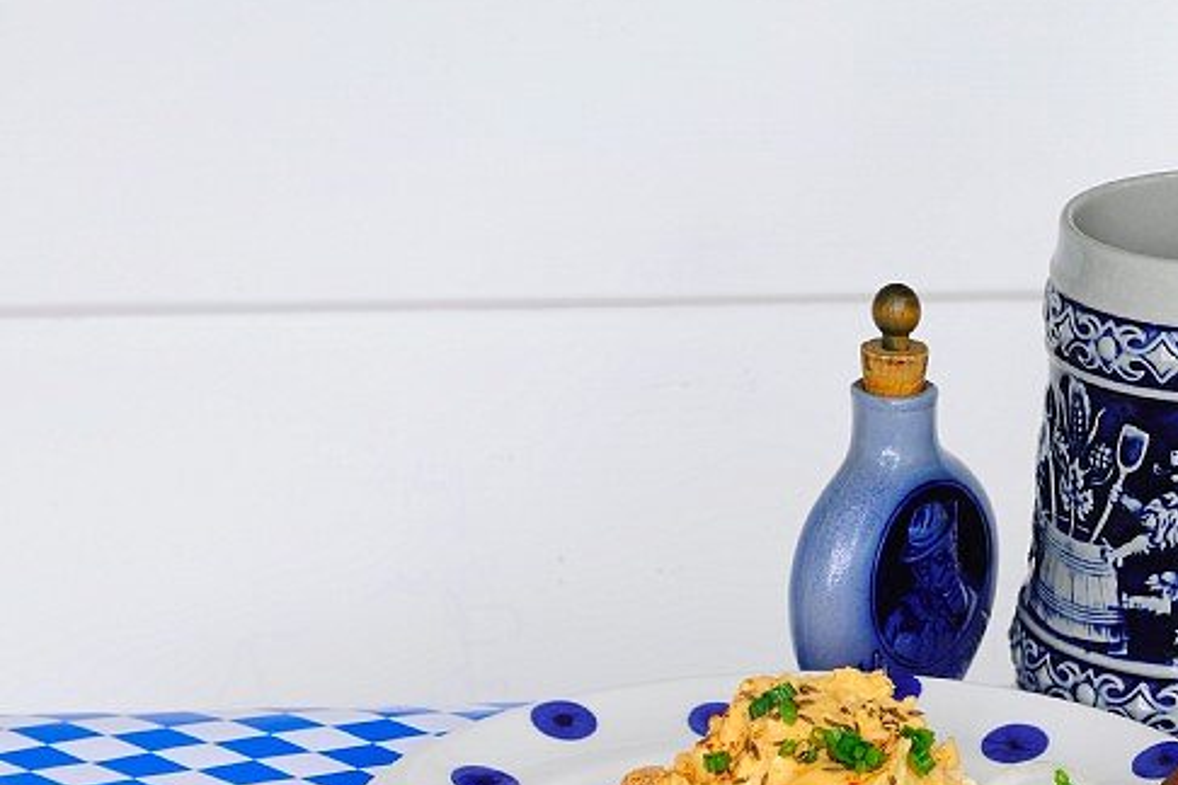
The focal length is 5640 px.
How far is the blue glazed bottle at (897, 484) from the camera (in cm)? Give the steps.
Edge pixels: (904, 285), (822, 672)
Real span: about 10.6 cm
Span in pixels = sqrt((904 - 822)^2 + (672 - 285)^2) = 396 px
Distance from the camera = focal length * real span / span in pixels = 5640 * 10.6 / 396 = 151.0 cm
